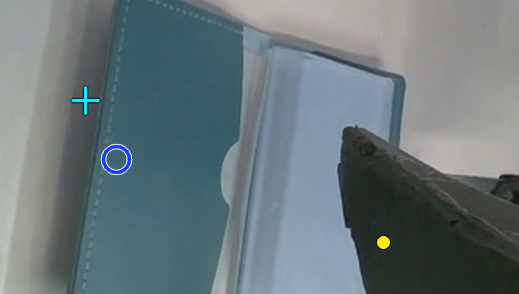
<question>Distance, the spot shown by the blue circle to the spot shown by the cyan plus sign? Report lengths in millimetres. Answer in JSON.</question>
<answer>{"value_mm": 22}</answer>
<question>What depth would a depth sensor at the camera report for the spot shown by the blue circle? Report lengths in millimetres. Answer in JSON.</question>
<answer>{"value_mm": 184}</answer>
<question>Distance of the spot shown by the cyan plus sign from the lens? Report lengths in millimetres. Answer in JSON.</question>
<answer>{"value_mm": 189}</answer>
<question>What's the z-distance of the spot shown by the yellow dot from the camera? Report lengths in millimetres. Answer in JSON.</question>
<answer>{"value_mm": 129}</answer>
